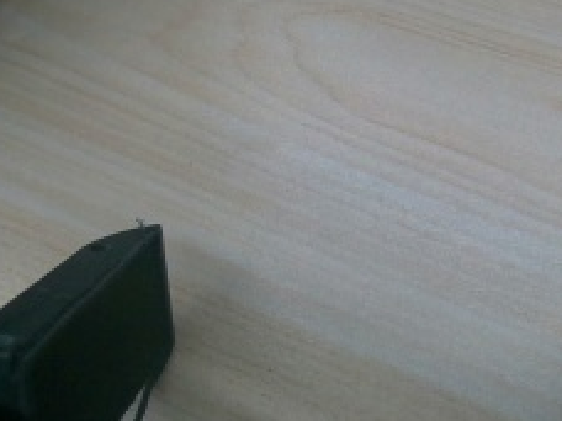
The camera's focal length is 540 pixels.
### Could you check which is nearer to the camera, the spot at pixel (306, 33) or the spot at pixel (267, 306)?
The spot at pixel (267, 306)

### What is the distance between the camera and the spot at pixel (479, 146)?
~0.112 m

### How far is the spot at pixel (356, 235) located from the spot at pixel (267, 306)?
~0.022 m

### From the camera, how far is the spot at pixel (356, 235)?
~0.107 m

